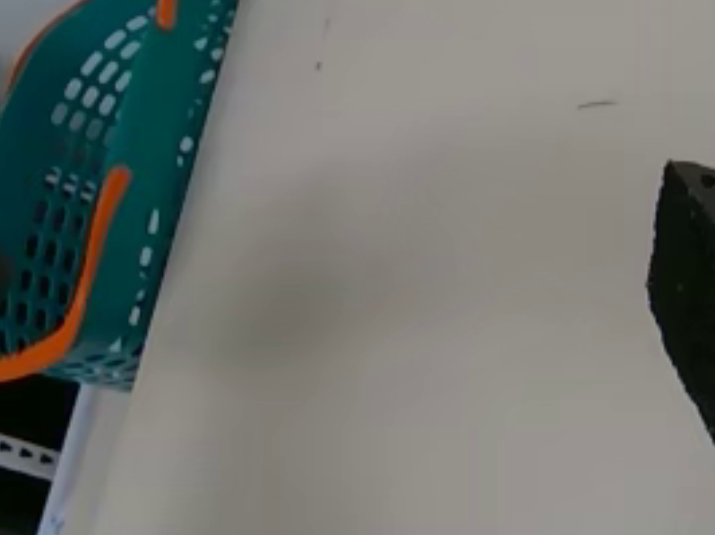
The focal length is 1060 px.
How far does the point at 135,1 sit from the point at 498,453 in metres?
0.649

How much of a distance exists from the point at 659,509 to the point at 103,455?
1.554 feet

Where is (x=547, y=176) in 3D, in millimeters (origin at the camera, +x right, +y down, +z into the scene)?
(97, -47, 537)

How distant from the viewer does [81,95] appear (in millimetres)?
1042

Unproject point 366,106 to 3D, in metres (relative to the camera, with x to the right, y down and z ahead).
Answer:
(0.006, -0.104, 0.675)

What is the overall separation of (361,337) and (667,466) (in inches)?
8.28

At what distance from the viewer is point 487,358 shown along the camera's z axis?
52.2 centimetres

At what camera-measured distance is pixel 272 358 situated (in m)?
0.649

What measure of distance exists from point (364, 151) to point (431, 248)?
4.19 inches

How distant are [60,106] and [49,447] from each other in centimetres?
57.8

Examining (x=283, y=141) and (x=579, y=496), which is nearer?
(x=579, y=496)

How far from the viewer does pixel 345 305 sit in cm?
61.8

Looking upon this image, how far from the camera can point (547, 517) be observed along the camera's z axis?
0.464m

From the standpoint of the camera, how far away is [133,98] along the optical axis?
780 mm

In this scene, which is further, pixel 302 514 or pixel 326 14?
pixel 326 14

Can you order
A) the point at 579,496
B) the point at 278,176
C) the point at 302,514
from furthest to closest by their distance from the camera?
1. the point at 278,176
2. the point at 302,514
3. the point at 579,496

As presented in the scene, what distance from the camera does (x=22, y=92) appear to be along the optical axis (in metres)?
1.021

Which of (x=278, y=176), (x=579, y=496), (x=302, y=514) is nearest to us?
(x=579, y=496)

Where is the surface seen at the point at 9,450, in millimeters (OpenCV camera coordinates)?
(-453, 237, 1391)

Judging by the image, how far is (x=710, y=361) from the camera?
0.107 meters

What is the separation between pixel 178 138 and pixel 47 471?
772 mm

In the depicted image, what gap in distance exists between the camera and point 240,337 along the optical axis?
68.2 centimetres
